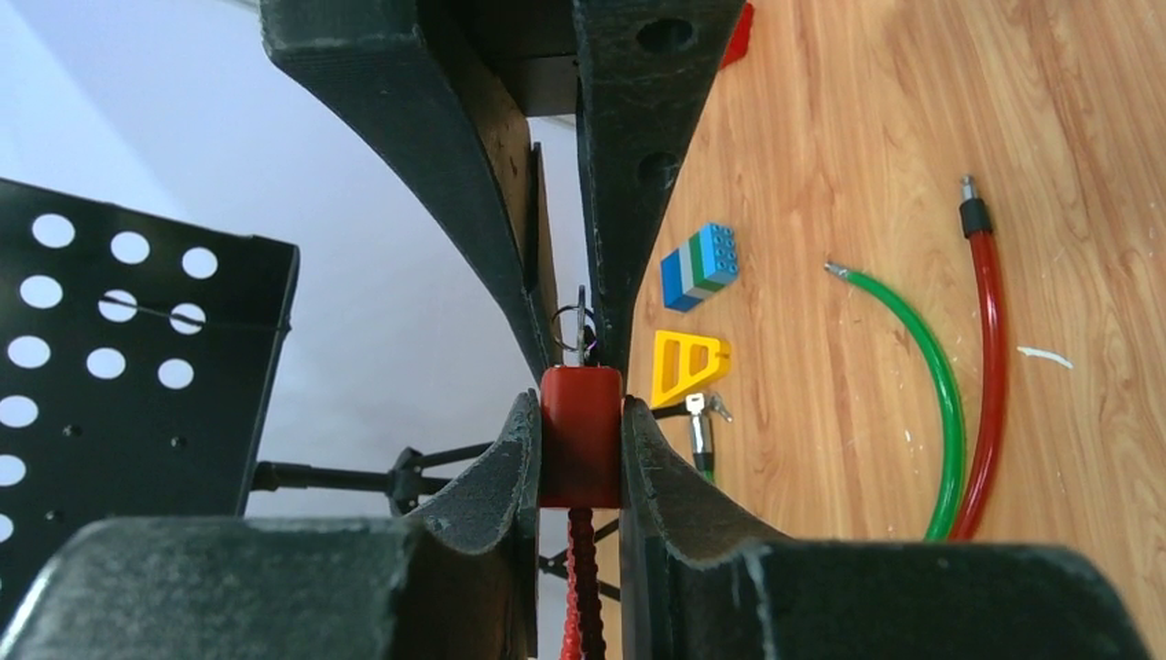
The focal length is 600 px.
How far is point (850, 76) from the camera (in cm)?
55.5
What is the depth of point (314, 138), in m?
0.818
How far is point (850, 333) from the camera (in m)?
0.502
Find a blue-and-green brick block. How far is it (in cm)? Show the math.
Pixel: (697, 268)
Endpoints: (663, 291), (735, 242)
Span in pixels = √((735 - 663)² + (291 - 242)²) = 87 px
Real span ≈ 10.2 cm
Depth = focal length · real span / span in pixels = 600 · 10.2 / 87 = 70.3 cm
